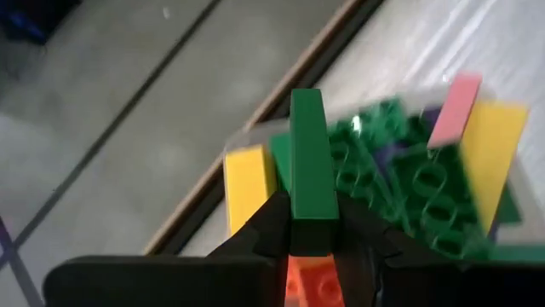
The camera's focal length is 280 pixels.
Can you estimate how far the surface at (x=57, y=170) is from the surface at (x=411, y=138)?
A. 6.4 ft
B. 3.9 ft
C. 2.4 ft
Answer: A
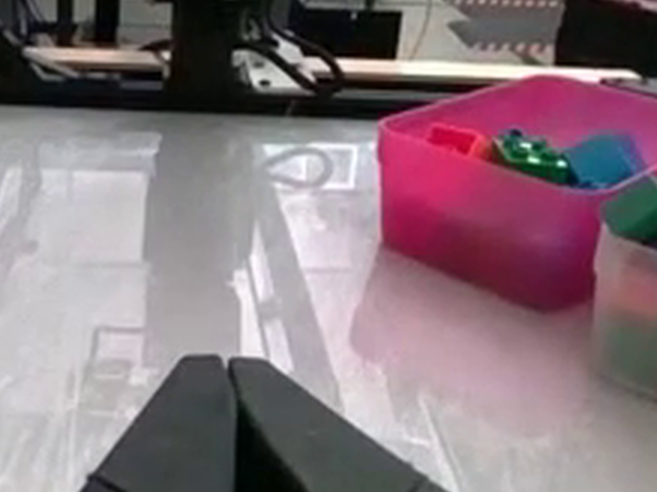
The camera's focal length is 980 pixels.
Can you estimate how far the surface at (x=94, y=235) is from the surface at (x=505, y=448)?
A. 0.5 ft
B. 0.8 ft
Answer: B
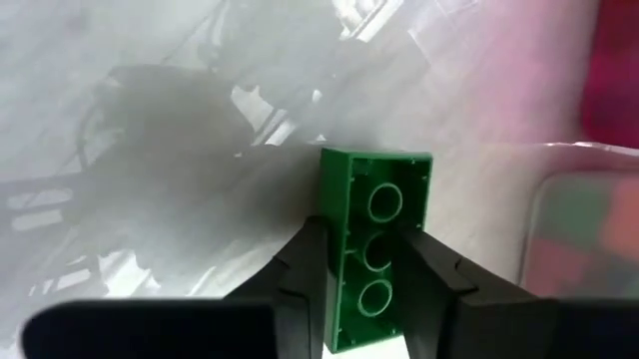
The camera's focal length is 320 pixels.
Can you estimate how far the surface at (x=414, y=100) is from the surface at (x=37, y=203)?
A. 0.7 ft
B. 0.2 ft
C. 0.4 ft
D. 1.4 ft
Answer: C
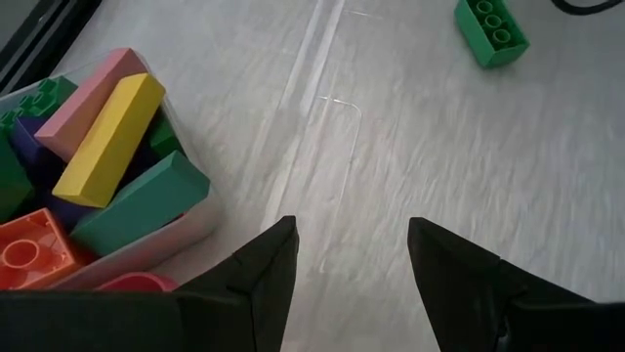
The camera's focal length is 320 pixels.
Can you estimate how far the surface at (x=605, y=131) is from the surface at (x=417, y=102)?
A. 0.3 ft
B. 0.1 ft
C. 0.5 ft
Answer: C
